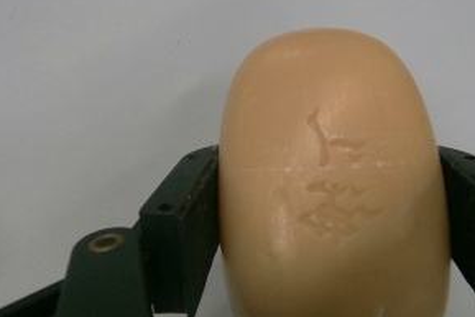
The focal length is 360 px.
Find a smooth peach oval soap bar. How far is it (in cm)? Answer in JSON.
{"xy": [334, 202], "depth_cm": 7.4}
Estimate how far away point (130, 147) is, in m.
0.145
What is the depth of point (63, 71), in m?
0.157
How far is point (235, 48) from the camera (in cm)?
16.3
